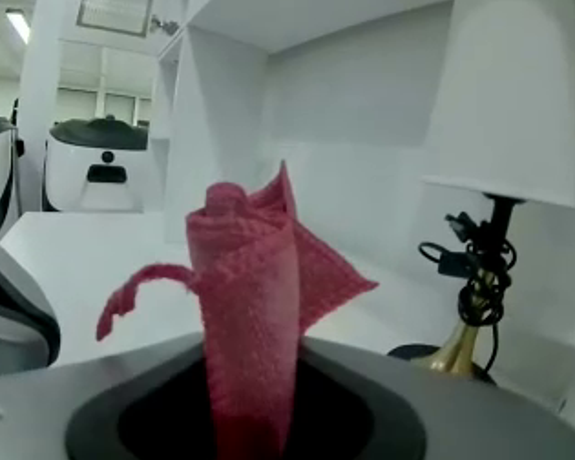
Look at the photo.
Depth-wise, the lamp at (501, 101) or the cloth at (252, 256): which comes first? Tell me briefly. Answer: The cloth.
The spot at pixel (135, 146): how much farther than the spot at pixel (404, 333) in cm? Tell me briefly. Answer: Just about 66 centimeters.
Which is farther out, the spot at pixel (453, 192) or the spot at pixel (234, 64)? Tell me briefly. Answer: The spot at pixel (234, 64).
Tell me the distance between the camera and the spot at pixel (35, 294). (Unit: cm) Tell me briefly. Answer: Depth: 11 centimeters.
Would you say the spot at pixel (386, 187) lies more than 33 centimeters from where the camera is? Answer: yes
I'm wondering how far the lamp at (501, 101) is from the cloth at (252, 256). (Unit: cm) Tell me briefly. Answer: 18 centimeters
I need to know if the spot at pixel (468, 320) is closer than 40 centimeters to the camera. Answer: yes
